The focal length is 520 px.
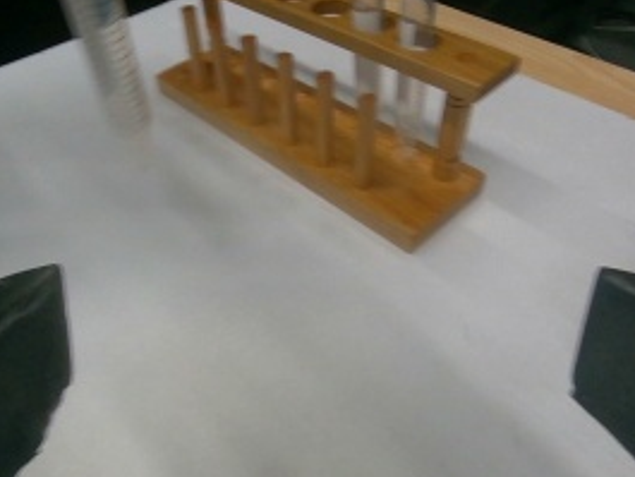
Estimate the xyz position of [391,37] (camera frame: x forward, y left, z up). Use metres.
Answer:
(0.274, -0.037, 0.103)

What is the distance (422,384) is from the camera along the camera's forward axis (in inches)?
9.18

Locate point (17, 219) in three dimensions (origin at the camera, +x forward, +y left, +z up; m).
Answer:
(0.303, 0.184, 0.012)

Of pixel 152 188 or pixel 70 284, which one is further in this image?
pixel 152 188

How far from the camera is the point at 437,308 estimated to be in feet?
0.86

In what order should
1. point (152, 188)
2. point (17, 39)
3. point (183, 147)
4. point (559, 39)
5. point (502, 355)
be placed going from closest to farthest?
point (502, 355), point (152, 188), point (183, 147), point (17, 39), point (559, 39)

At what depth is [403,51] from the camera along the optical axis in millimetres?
264

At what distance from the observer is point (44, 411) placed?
7.3 centimetres

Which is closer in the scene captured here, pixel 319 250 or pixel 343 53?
pixel 319 250

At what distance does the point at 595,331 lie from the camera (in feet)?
0.28

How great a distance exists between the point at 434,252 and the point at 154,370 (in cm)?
15.7

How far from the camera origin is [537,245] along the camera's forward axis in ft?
0.95

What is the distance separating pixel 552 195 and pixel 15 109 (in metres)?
0.39

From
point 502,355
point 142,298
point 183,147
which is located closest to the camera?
point 502,355

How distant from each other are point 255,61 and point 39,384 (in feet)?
0.89

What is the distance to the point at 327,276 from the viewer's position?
0.28m

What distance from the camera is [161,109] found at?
0.39 m

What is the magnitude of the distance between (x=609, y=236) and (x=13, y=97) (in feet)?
1.41

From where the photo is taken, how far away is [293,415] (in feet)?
0.73

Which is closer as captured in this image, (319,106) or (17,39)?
(319,106)

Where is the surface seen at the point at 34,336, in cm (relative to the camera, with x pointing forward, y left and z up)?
(7.1, 4.1, -1.4)

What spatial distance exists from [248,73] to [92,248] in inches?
5.48

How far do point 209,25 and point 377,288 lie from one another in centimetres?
22.9
